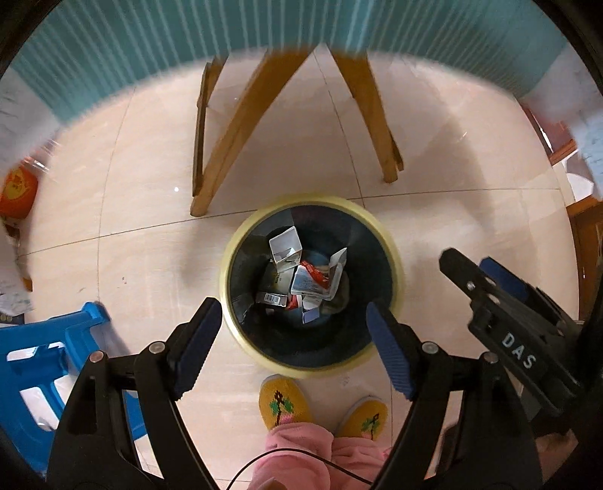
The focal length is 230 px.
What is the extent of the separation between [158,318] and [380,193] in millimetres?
459

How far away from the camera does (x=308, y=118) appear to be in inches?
17.14

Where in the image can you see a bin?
[392,245]

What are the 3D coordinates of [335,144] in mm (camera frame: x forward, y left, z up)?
(423, -76, 182)

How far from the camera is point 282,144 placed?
1.359 feet

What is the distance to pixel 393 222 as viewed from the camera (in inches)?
15.19

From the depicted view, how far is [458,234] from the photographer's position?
15.39 inches

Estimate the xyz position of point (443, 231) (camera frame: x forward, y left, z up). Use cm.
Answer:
(39.0, -28.8, 1.2)

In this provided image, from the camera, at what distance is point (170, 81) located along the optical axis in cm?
47.8

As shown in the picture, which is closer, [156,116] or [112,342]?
[112,342]

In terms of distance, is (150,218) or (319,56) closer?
(150,218)

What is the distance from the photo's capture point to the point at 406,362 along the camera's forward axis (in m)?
0.07

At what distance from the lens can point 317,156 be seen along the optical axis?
413mm

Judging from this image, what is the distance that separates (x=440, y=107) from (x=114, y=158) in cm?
85.5

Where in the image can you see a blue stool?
(57, 339)

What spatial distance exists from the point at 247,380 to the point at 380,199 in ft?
1.29

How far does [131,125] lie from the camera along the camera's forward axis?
17.04 inches

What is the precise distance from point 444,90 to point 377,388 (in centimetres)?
78.9
